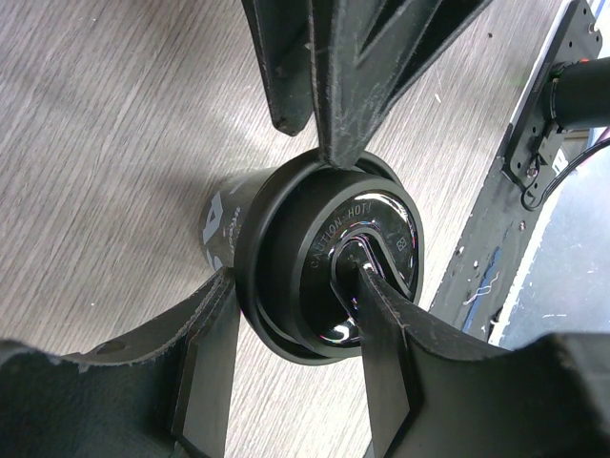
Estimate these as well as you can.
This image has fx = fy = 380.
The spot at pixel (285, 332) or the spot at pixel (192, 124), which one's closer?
spot at pixel (285, 332)
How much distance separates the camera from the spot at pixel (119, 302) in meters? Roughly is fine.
0.20
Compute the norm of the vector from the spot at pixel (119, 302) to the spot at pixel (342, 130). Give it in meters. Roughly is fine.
0.15
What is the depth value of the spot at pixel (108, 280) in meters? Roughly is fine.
0.19
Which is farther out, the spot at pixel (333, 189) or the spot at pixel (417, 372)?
spot at pixel (333, 189)
